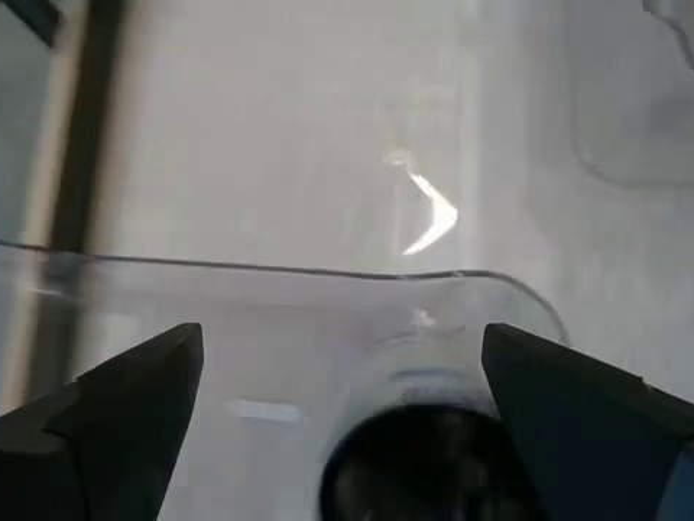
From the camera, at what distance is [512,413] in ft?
0.322

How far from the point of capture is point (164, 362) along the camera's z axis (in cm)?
8.1

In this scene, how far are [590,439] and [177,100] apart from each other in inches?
11.93

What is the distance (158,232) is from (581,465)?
0.267 metres

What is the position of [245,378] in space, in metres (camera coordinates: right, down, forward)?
(-0.060, 0.069, 0.272)

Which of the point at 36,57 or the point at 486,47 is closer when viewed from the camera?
the point at 486,47

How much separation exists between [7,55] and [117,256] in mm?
1435

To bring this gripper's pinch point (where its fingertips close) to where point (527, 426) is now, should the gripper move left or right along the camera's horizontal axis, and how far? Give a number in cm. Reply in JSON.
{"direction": "right", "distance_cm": 3.4}

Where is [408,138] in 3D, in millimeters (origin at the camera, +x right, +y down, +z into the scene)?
(37, -75, 292)

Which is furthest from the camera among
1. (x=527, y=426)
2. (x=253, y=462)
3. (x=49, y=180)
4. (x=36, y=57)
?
(x=36, y=57)

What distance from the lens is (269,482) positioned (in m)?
0.262

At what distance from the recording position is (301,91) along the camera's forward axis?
0.300 meters

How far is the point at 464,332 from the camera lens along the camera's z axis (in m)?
0.272

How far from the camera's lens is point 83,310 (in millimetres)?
278

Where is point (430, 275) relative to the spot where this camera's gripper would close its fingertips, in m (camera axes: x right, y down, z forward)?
(0.047, -0.011, 0.168)

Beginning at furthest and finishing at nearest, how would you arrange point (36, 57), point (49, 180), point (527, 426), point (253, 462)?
point (36, 57) > point (49, 180) > point (253, 462) > point (527, 426)

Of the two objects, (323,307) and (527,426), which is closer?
(527,426)

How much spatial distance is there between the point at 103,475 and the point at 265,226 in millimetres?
231

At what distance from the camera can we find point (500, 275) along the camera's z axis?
0.908 feet

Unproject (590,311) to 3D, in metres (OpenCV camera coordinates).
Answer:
(0.135, 0.029, 0.272)

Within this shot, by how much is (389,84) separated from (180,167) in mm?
143

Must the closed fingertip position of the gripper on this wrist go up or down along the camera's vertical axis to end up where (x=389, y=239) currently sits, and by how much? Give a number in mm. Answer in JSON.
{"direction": "up", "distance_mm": 32}

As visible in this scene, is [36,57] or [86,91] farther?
[36,57]

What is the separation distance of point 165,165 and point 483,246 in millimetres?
204

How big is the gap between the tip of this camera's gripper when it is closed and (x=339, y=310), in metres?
0.167

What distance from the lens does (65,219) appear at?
0.947 ft

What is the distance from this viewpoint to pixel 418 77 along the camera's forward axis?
0.299m
